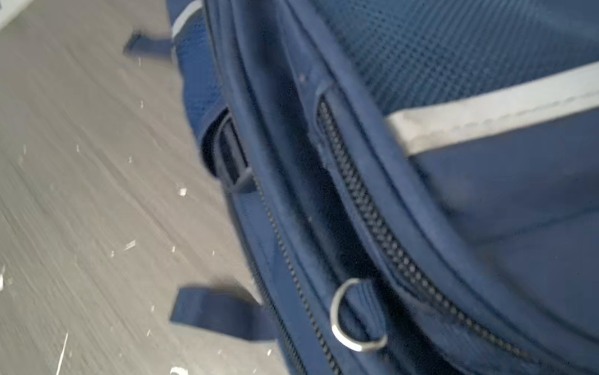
**In terms of distance from the camera, by what margin does the spot at pixel (77, 97) exceed the spot at pixel (376, 79)?**
The spot at pixel (77, 97) is farther by 0.369m.

**Depth comparison between the spot at pixel (155, 163) and the spot at pixel (26, 67): which is farther?**
That would be the spot at pixel (26, 67).

**I want to know how far the spot at pixel (140, 348) is from the camera.**
It's about 0.296m away.

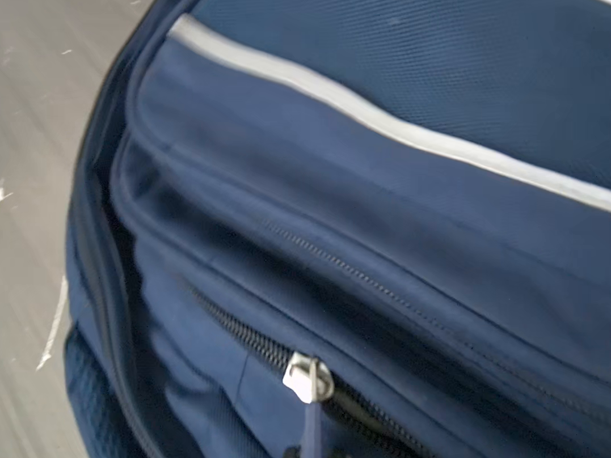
**In terms of distance from the camera, by what margin does the spot at pixel (76, 39) exceed the spot at pixel (502, 152)?**
The spot at pixel (76, 39) is farther by 0.221m.

**Depth comparison between the spot at pixel (45, 419) and the spot at pixel (598, 209): which is farther?**
That would be the spot at pixel (45, 419).

**I want to know how far the spot at pixel (341, 213) is from the camera.**
It's about 0.123m away.

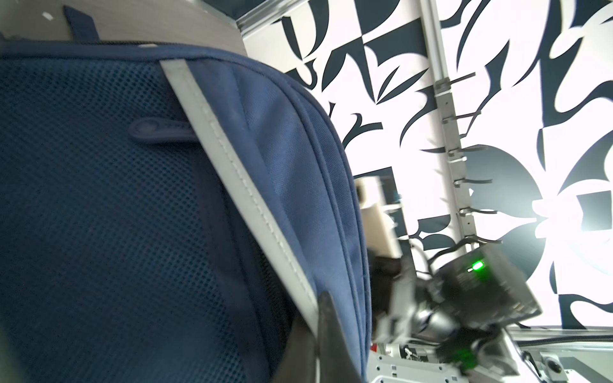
**In terms of distance from the camera, by what margin does the spot at pixel (286, 32) exceed the spot at pixel (82, 86)?**
The spot at pixel (286, 32) is farther by 0.526m.

**Depth comparison between the spot at pixel (408, 274) and the spot at pixel (308, 140): which is farther?**
That would be the spot at pixel (408, 274).

**I want to know how far the spot at pixel (480, 76) is from the camera.**
It's about 0.499m away.

